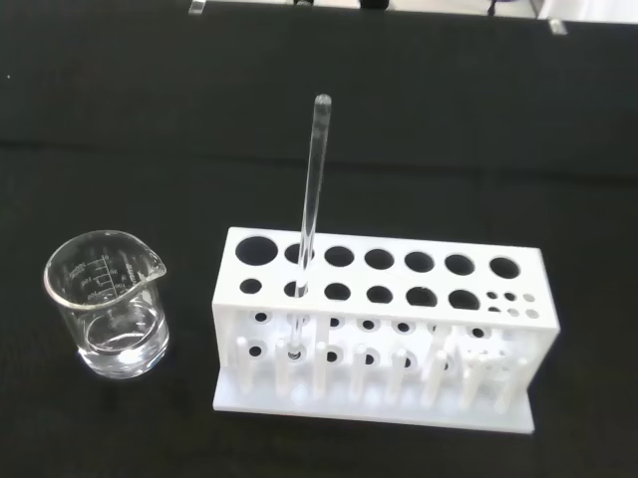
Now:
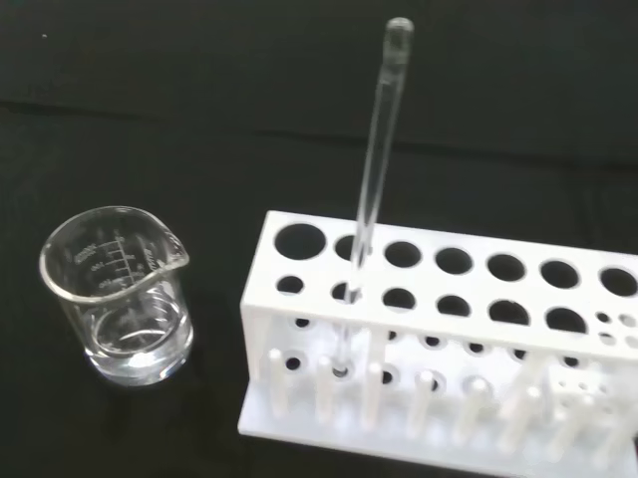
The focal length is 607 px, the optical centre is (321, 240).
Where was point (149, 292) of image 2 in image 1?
[131, 301]
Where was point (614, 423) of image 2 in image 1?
[508, 377]
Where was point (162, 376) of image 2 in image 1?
[145, 370]
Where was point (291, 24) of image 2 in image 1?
[233, 56]
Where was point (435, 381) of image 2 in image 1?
[370, 356]
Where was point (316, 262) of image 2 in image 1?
[270, 266]
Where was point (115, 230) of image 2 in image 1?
[104, 249]
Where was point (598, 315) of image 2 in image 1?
[488, 293]
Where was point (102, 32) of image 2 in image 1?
[60, 68]
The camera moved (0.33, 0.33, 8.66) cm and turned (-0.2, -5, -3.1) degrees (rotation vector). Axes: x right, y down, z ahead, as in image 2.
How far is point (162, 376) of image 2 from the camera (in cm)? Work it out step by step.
In image 1: (145, 370)
Lens distortion: small
Corrected for the turn = (145, 370) rotated by (0.2, 5, 3.1) degrees = (195, 357)
Parallax in x = 195 - 162 = 33 px
Pixels from centre = 195 - 321 = -126 px
Depth = (focal length × move right - pixels from centre × move ahead) / parallax = (607 × 0.33 - (-126) × 8.66) / 33 = (200.31 - (-1091.16)) / 33 = 1291.47 / 33 = 39.1 cm
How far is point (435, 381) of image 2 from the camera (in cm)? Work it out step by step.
In image 1: (370, 356)
Lens distortion: small
Corrected for the turn = (370, 356) rotated by (0.2, 5, 3.1) degrees = (417, 359)
Parallax in y = 359 - 381 = -22 px
Pixels from centre = 359 - 240 = 119 px
Depth = (focal length × move down - pixels from centre × move ahead) / parallax = (607 × 0.33 - 119 × 8.66) / (-22) = (200.31 - 1030.54) / (-22) = -830.23 / (-22) = 37.7 cm
